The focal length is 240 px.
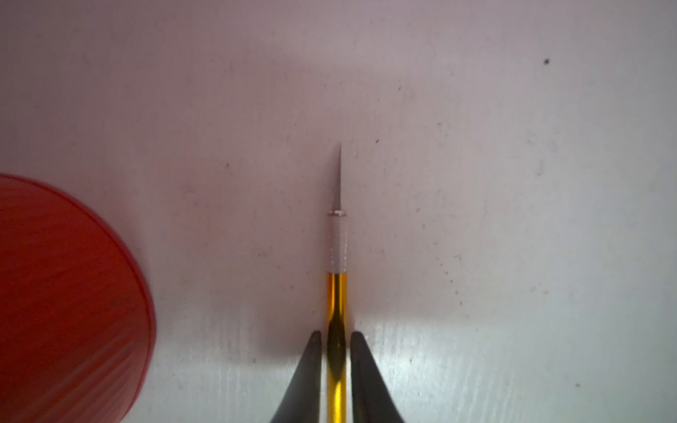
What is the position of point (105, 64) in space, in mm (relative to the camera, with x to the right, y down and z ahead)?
(-78, -46, 80)

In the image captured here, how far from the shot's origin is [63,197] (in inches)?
3.18

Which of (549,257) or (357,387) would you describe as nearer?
(357,387)

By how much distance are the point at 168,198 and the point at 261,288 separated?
1.79 inches

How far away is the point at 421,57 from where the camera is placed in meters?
0.088

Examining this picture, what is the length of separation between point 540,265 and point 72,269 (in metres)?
0.162

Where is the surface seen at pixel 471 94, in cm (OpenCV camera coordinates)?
(4.9, -4.1, 9.0)

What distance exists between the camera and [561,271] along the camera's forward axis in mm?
102

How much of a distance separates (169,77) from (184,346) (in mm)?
92

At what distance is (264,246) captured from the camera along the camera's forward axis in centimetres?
9.2

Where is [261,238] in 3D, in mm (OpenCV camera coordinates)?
(-29, 9, 91)

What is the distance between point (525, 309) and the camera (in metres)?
0.103

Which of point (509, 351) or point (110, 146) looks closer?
point (110, 146)

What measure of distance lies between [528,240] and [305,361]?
9.5cm

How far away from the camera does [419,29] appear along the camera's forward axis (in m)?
0.086

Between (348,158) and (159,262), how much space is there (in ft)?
0.257

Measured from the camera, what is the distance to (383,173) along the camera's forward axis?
0.092 m

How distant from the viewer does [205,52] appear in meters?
0.082

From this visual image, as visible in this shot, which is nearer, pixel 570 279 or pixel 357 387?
pixel 357 387

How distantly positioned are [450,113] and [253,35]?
0.243ft

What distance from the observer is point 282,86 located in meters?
0.085
